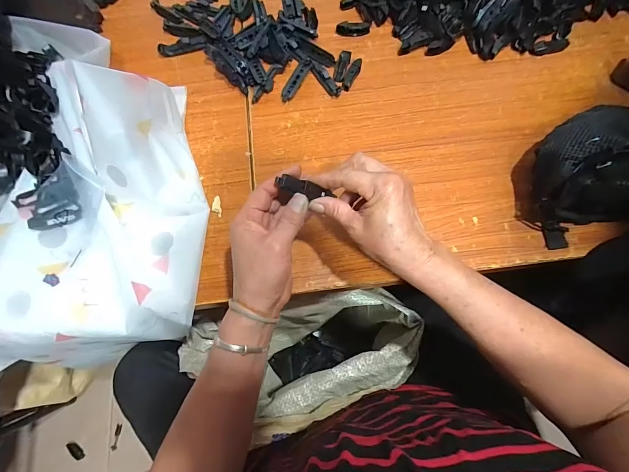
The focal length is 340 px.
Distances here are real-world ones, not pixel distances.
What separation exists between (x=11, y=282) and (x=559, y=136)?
0.668 metres

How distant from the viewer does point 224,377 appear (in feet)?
0.993

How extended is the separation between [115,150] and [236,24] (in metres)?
0.317

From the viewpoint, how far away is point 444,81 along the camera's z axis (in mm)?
502

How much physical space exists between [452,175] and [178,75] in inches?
17.05

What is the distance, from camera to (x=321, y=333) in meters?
0.650

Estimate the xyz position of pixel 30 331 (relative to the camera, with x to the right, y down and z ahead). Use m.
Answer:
(-0.337, 0.113, 0.397)

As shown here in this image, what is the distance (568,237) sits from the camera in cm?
41.3

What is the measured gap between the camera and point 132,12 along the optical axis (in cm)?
55.8

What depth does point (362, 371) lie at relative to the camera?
44.8 cm

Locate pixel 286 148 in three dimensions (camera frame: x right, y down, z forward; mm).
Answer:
(-39, -123, 470)

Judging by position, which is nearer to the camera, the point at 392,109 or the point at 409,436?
the point at 409,436

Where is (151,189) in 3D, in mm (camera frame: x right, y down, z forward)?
(-194, -56, 398)

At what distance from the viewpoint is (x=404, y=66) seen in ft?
1.685

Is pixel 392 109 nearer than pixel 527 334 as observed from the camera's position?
No

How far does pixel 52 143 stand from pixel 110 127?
0.158 meters

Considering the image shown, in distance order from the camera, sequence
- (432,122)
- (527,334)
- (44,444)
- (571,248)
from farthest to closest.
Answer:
(44,444) > (432,122) > (571,248) > (527,334)

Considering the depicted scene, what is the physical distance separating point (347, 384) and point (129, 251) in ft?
1.077

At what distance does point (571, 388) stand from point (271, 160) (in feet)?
1.318

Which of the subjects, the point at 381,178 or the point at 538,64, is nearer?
the point at 381,178

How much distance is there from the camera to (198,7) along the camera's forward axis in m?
0.547

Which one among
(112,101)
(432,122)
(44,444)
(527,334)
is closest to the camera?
(527,334)

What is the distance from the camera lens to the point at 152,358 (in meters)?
0.556
